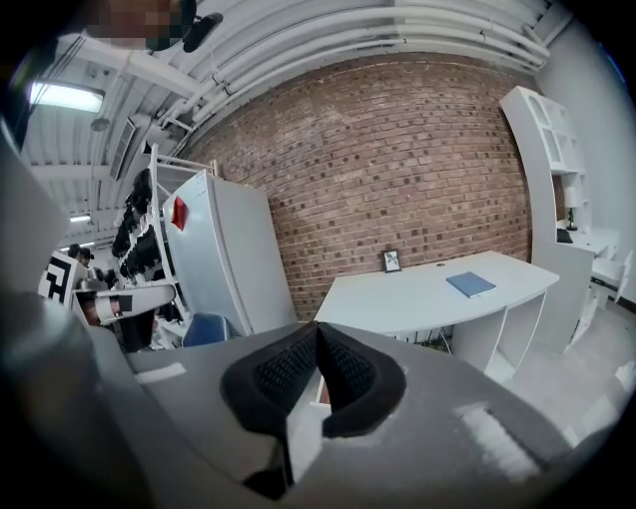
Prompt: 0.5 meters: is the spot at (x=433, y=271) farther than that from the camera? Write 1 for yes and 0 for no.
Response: 1

